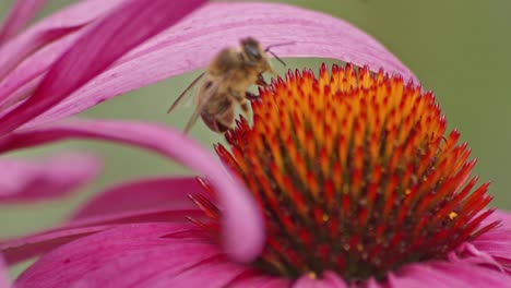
| true width of the spiky flower cone at (354, 176) | 3.1 centimeters |
| the bee at (228, 84) actual length | 1.5 centimeters |
